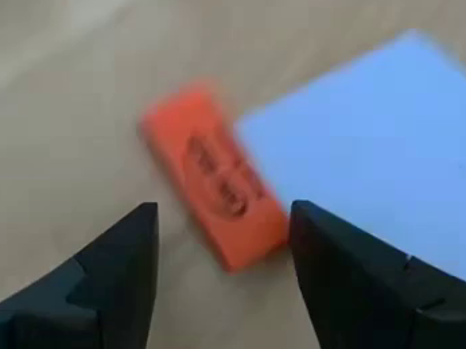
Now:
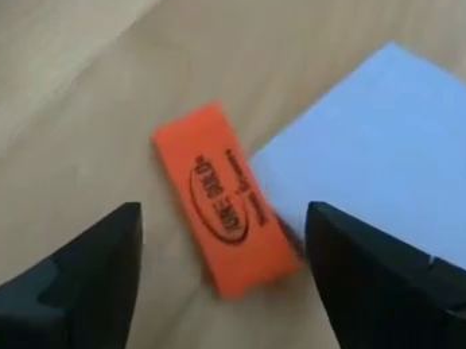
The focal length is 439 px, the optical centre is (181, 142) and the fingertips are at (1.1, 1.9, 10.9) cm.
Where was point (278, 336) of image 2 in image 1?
[274, 303]
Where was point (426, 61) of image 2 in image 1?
[442, 58]
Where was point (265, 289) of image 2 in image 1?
[264, 260]
